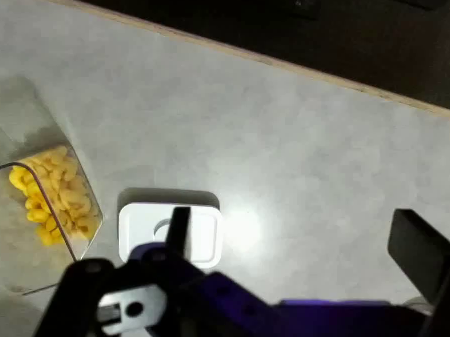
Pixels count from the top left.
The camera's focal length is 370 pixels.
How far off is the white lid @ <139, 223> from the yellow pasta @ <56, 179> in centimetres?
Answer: 13.7 centimeters
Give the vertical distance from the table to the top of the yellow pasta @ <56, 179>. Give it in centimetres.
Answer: 14.9 centimeters
